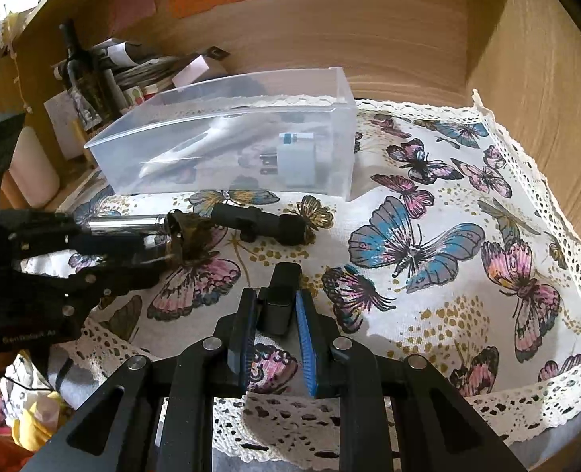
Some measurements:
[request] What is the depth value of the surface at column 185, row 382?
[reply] 57 millimetres
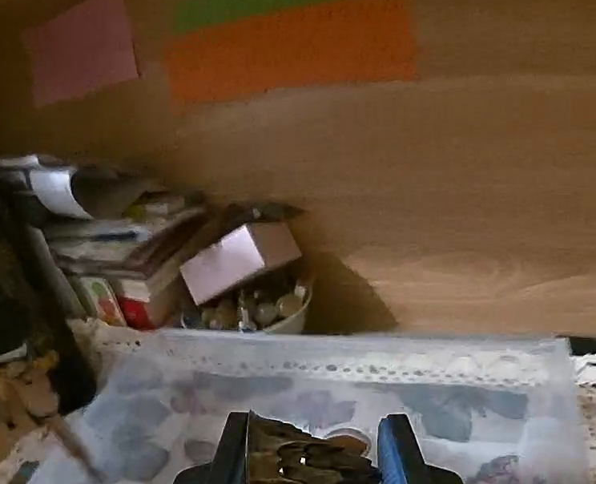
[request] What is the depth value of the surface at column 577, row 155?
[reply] 313 millimetres
